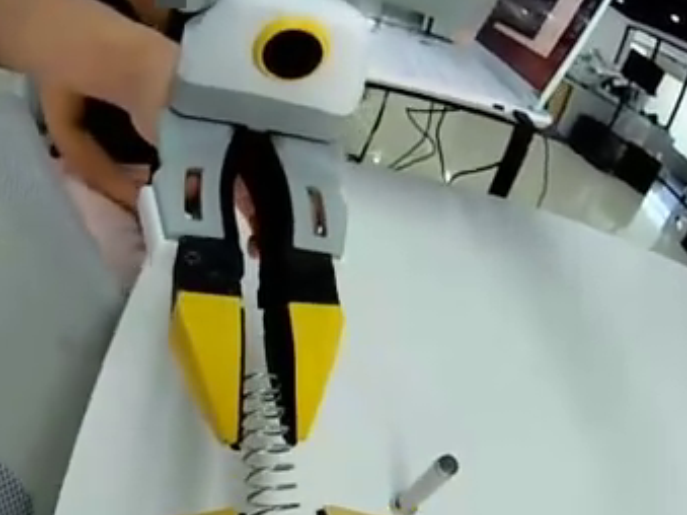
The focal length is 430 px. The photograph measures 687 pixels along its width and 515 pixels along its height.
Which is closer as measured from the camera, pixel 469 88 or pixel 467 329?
pixel 467 329

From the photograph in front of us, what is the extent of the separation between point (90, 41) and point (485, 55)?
1.884 feet

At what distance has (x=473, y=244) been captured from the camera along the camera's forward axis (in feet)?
1.548

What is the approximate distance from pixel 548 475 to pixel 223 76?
0.311 m

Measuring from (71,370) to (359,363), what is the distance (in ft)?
0.640

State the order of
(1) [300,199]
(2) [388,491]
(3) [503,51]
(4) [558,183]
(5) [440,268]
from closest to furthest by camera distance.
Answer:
(1) [300,199]
(2) [388,491]
(5) [440,268]
(3) [503,51]
(4) [558,183]

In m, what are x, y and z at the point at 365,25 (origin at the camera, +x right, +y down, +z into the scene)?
(0.012, -0.090, 0.149)

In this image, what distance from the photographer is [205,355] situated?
12.4 cm

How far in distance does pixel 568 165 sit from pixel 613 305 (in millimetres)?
4064

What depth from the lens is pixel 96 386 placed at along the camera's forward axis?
0.734ft

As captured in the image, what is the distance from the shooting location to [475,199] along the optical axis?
57.0 cm

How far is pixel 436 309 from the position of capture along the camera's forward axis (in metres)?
0.364

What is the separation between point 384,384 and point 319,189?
16.1 centimetres

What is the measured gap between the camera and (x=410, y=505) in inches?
8.13

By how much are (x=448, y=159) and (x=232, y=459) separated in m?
2.602

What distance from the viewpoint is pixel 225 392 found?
12.2 centimetres

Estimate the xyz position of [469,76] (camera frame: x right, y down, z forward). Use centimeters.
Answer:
(16.1, -22.7, 48.7)

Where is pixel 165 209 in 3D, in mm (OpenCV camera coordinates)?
(-62, -18, 142)

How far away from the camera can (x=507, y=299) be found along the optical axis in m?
0.406

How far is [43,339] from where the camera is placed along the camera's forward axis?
8.06 inches

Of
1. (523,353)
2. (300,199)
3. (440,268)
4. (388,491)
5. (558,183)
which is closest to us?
(300,199)

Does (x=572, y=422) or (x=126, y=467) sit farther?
(x=572, y=422)
